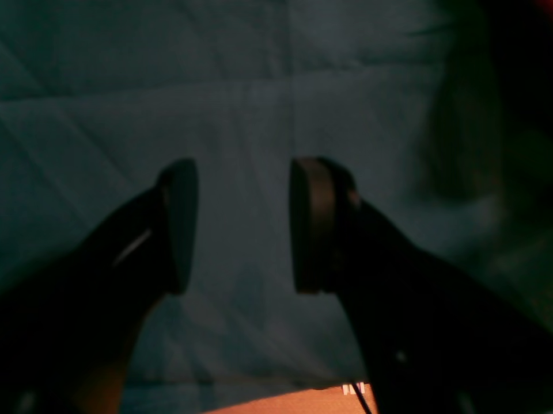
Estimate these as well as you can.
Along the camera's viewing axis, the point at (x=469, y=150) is 169 mm out.
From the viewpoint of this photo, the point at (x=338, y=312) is 175 mm away.
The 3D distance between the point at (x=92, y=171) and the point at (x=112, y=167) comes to 13 mm.
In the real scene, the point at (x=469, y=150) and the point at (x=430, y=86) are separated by 39 mm, point to point.
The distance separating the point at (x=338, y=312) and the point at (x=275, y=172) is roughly 85 mm.
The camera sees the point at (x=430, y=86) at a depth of 169 mm.
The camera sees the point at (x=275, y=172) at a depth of 173 mm.
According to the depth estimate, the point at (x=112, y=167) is 177 mm from the camera.
